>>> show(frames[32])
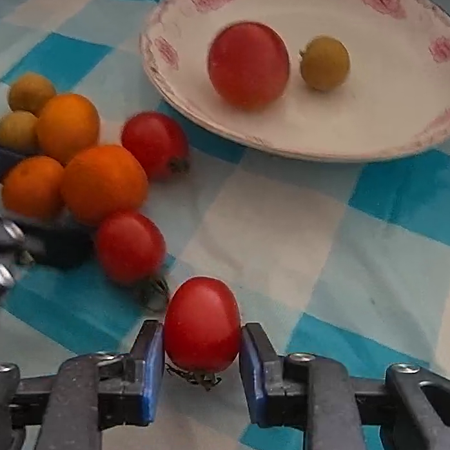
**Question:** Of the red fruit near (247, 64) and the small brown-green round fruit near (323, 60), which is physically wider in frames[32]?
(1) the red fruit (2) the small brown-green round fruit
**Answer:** 1

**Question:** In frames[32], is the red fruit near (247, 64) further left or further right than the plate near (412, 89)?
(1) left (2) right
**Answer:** 1

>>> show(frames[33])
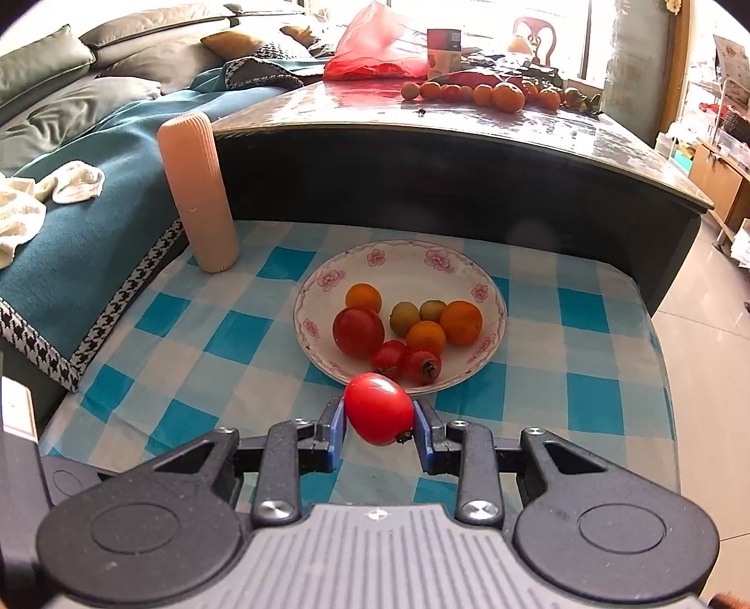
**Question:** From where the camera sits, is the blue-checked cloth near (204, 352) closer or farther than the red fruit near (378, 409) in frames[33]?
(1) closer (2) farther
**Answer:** 2

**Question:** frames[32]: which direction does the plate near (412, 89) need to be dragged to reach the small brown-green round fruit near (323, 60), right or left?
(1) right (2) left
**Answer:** 2

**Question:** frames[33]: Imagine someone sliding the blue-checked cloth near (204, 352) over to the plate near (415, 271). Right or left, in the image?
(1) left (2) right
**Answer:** 2

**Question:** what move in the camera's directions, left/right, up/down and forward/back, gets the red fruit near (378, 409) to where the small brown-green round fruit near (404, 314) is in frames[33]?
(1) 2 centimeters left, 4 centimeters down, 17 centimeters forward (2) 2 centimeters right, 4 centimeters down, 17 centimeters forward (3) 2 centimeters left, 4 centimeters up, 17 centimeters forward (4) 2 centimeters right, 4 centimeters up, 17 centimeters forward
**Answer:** 4

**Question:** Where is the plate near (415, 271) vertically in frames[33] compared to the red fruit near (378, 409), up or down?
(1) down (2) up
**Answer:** 2

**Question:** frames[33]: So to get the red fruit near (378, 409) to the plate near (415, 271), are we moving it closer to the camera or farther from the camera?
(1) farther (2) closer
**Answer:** 1

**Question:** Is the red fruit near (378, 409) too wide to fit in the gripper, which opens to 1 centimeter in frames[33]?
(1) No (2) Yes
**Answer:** 2

